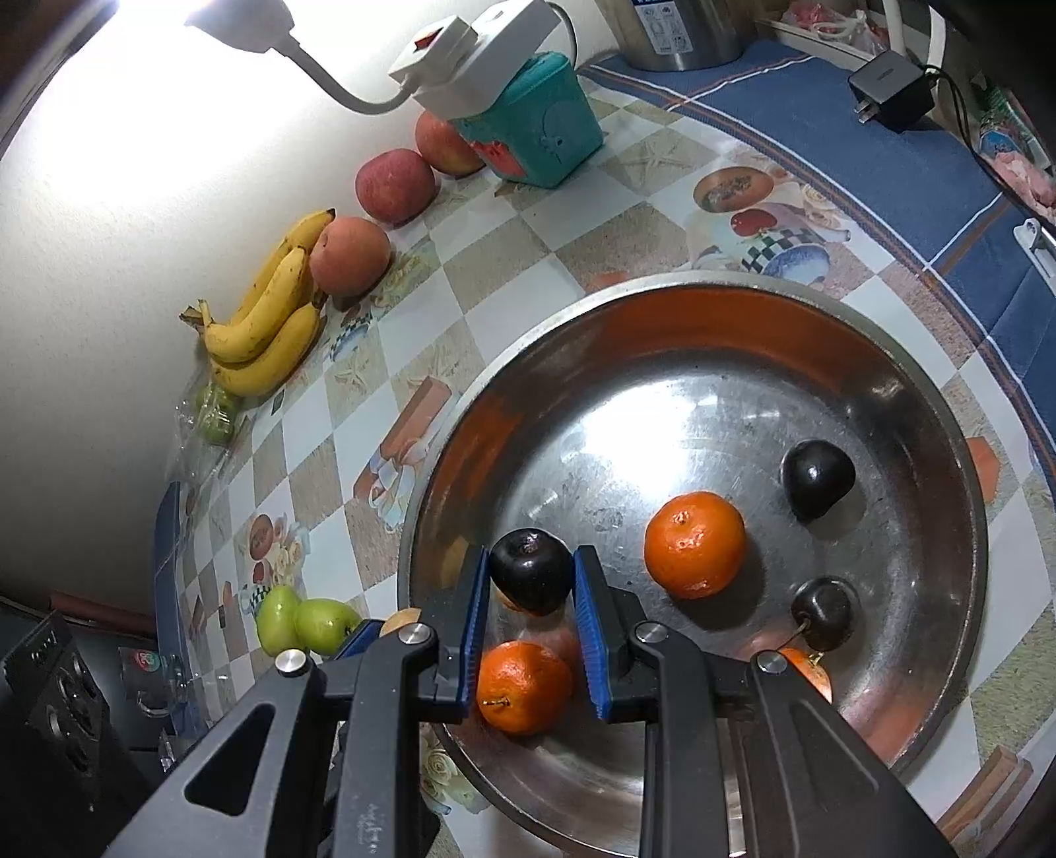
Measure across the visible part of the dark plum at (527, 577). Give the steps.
Real span ≈ 2.6 cm
Opposite edges: (514, 609), (547, 532)
Span in pixels = √((547 - 514)² + (609 - 532)²) = 84 px
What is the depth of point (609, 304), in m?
0.157
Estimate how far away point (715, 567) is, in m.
0.116
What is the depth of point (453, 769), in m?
0.163
